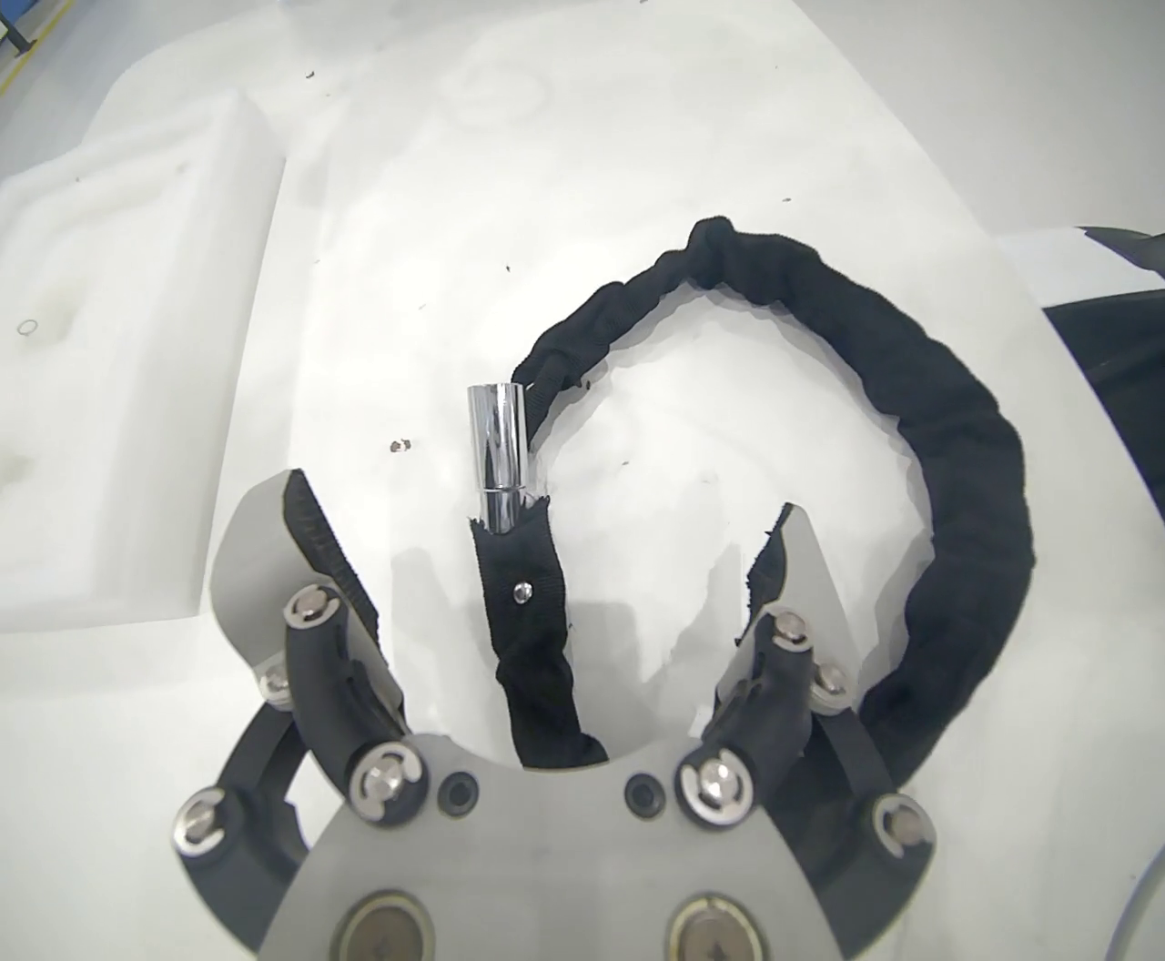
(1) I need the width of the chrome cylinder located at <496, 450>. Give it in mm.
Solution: 18
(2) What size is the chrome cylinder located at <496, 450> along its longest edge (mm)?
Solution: 49
